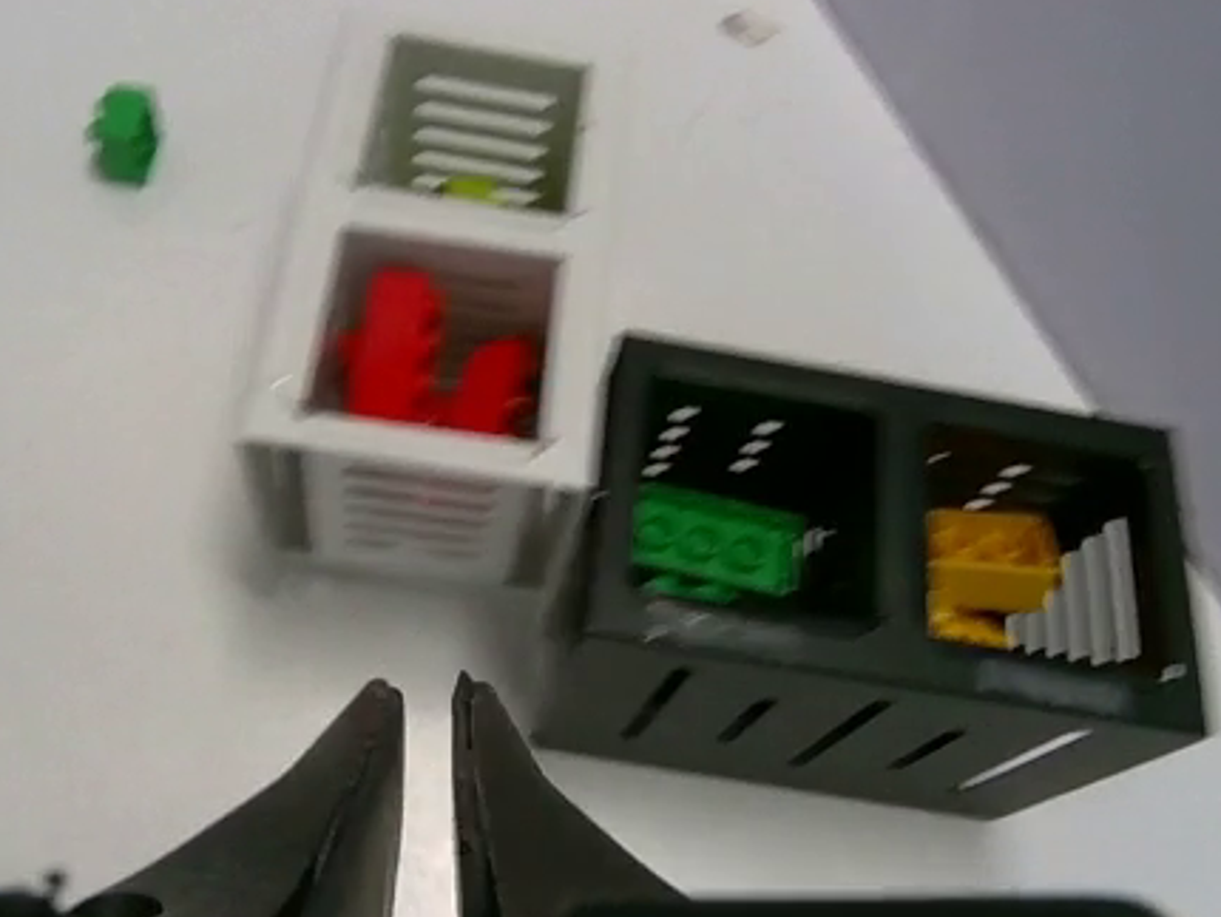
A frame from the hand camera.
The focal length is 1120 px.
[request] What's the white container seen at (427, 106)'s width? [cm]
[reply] roughly 11 cm
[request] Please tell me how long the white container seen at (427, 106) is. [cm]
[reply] roughly 20 cm
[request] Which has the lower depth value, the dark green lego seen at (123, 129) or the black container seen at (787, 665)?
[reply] the black container
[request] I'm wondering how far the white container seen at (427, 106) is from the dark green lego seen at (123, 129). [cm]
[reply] roughly 16 cm
